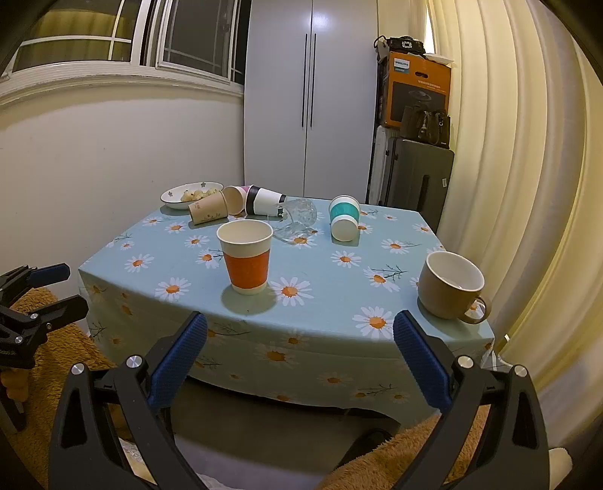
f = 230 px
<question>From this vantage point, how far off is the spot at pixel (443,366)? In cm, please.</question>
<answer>6.3 centimetres.</answer>
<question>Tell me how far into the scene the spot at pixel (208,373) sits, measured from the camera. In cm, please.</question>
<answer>38.4 centimetres.</answer>
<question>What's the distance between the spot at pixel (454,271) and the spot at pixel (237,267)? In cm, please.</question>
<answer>33.1 centimetres.</answer>
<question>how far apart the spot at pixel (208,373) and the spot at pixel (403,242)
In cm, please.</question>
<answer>49.9 centimetres.</answer>
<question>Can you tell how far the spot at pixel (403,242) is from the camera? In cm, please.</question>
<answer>48.7 centimetres.</answer>
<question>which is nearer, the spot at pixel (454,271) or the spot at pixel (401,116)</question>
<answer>The spot at pixel (454,271).</answer>
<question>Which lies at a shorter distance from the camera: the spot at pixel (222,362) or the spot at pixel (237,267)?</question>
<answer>The spot at pixel (237,267).</answer>
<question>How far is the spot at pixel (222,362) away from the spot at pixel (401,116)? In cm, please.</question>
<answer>152.8 centimetres.</answer>
